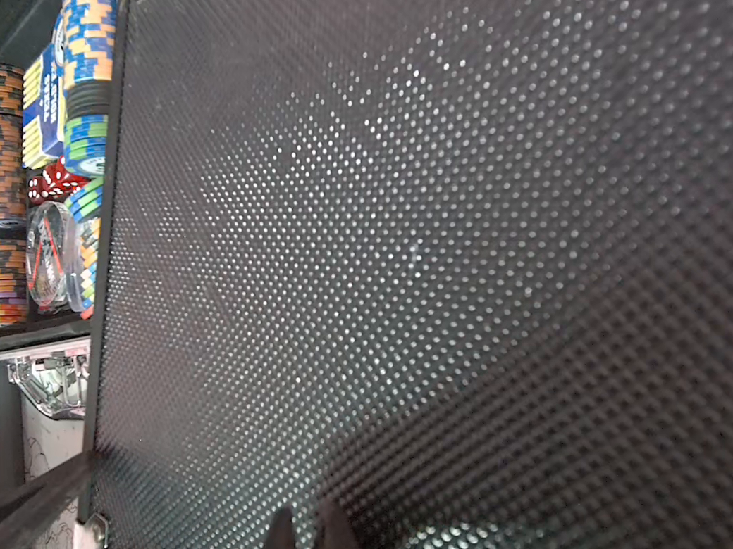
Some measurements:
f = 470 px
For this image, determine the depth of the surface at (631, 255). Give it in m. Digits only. 0.075
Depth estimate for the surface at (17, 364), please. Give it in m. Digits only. 0.269
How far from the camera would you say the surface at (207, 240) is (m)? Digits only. 0.124
